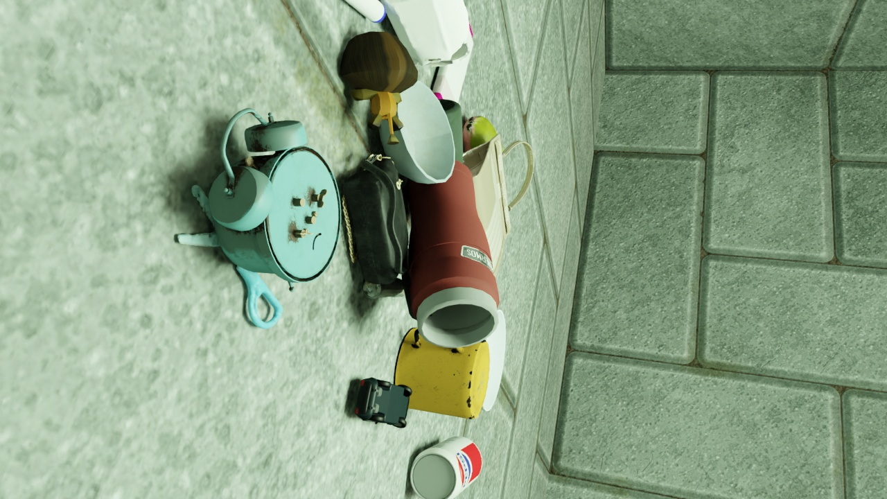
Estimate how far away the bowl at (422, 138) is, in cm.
64.6
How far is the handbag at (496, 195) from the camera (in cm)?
90.3
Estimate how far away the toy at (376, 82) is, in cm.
56.2
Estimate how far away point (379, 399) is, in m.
0.647
